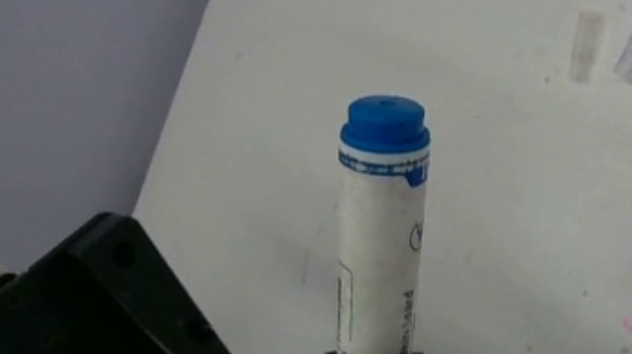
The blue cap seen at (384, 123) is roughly 0.5 in across.
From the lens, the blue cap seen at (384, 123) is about 4.5 in away.
